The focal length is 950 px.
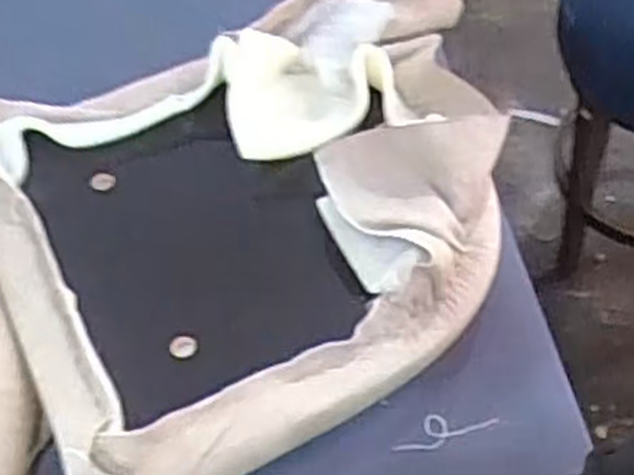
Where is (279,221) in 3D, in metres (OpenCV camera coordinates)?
(-0.038, -0.016, 0.978)

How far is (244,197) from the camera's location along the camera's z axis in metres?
0.965

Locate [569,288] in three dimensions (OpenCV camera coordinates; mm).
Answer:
(462, 92, 1699)

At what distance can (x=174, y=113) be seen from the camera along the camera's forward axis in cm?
97.3

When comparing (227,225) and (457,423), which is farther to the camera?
(227,225)

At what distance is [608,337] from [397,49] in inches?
36.34

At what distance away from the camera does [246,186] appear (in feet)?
3.146

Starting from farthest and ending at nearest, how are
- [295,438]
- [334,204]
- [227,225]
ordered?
[227,225] > [334,204] > [295,438]

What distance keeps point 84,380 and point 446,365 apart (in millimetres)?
310

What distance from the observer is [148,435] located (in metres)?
0.739

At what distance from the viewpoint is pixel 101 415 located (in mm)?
792

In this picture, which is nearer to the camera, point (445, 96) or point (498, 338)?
point (498, 338)

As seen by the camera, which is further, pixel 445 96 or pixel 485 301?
pixel 445 96

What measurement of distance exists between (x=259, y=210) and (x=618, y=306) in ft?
3.182

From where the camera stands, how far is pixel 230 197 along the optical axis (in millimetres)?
963

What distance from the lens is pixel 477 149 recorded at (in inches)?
33.94

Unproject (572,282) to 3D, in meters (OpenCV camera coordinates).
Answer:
(0.469, 0.082, 1.702)

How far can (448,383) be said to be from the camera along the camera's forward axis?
81.1 centimetres

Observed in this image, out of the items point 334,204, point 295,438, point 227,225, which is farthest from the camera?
point 227,225

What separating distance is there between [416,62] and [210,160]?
0.228 metres

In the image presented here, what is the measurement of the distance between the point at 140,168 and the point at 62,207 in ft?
0.301

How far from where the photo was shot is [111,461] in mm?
728

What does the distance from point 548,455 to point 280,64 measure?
18.67 inches
